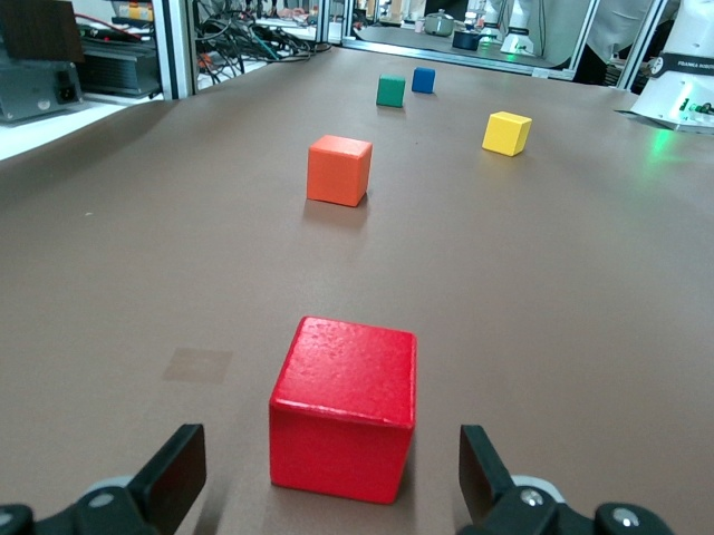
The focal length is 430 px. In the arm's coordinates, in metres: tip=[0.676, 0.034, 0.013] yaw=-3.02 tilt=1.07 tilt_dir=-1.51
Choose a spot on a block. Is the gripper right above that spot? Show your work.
Block: at (343, 400)
Where the gripper would land: (333, 435)
Error right in the picture ≈ 0.003 m
Error up in the picture ≈ -0.003 m
Picture right, in the arm's axes = (cos(yaw), sin(yaw)) = (cos(-3.02), sin(-3.02)) = (-0.993, -0.121)
Picture up, in the arm's axes = (-sin(yaw), cos(yaw)) = (0.121, -0.993)
Move = error right × picture right + error up × picture up = 0.003 × (-0.993, -0.121) + (-0.003) × (0.121, -0.993) = (-0.003, 0.003) m
New position = tip + move = (0.676, 0.034) + (-0.003, 0.003) = (0.673, 0.037) m
Length of the move = √((-0.003)² + 0.003²) = 0.004 m
Lined up (within 0.02 m)? 0.004 < 0.02, so yes
